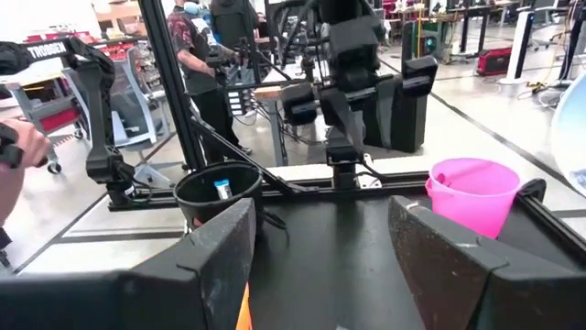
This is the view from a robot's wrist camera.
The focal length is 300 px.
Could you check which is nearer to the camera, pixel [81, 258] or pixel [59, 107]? Closer: pixel [81, 258]
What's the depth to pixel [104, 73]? Roughly 2.3 ft from the viewpoint.
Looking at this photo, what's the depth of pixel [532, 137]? It's about 8.8 ft away.
